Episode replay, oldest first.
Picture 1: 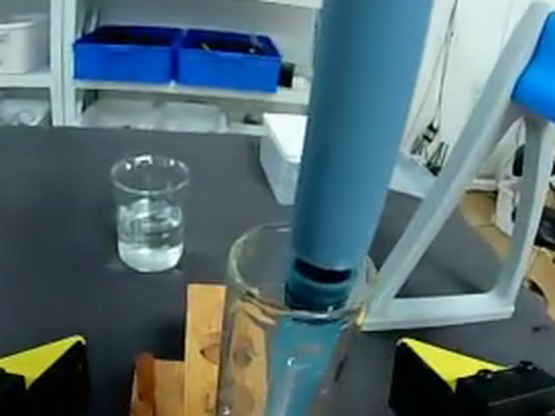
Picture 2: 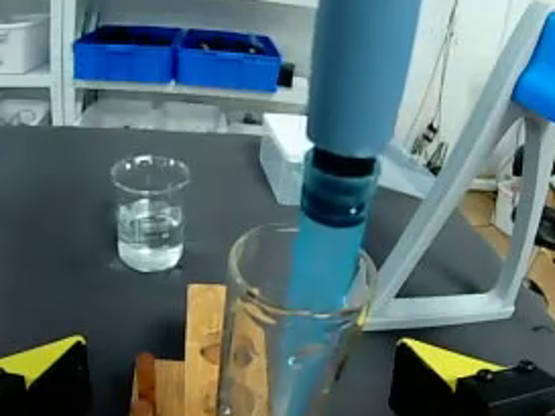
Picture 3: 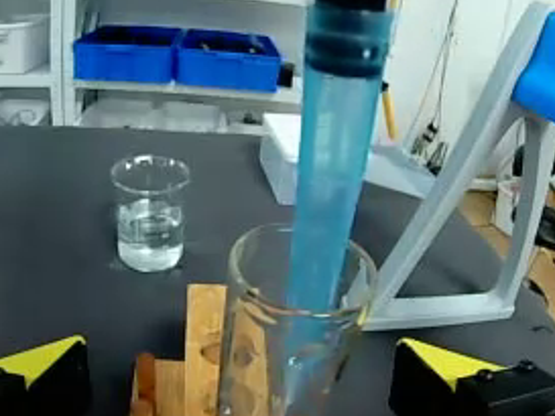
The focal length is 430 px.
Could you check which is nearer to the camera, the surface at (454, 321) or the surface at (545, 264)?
surface at (454, 321)
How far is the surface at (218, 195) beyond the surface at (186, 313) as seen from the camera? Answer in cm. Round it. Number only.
17
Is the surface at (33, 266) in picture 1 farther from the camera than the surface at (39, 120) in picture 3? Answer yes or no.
no
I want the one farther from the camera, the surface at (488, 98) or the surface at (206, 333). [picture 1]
surface at (488, 98)
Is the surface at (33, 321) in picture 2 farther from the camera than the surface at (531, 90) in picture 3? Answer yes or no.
yes
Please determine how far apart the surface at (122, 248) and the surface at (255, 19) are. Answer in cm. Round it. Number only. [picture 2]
203
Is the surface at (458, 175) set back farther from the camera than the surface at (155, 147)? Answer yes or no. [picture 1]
no
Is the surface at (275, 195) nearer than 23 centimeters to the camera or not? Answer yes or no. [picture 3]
no
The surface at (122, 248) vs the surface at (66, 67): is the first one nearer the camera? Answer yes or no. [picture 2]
yes
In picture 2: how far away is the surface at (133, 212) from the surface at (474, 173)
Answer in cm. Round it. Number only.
26
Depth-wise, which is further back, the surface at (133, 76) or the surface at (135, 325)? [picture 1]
surface at (133, 76)
